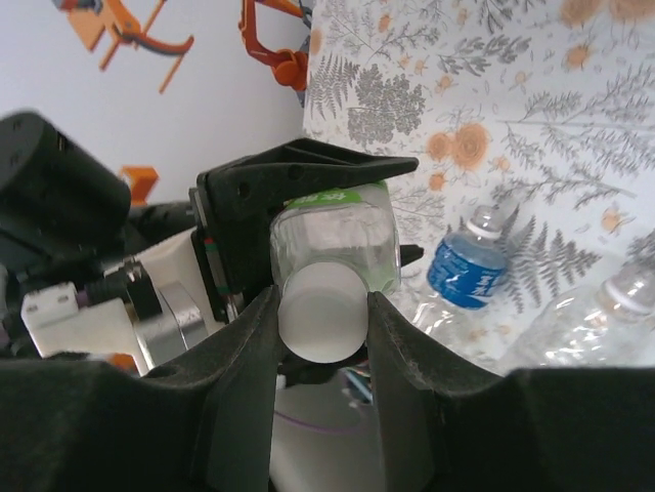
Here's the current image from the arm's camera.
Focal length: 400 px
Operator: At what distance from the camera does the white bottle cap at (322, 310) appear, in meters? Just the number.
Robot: 0.133
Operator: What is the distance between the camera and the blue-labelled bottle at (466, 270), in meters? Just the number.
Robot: 0.359
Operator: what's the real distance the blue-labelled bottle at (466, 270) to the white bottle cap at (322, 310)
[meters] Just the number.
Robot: 0.258
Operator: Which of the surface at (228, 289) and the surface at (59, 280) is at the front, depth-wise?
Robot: surface at (228, 289)
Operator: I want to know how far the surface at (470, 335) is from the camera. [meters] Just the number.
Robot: 0.432
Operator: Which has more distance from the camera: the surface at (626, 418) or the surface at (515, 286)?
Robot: surface at (515, 286)
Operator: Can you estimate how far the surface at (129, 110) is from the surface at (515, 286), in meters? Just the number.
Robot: 0.594
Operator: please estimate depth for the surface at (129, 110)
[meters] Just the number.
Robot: 0.618
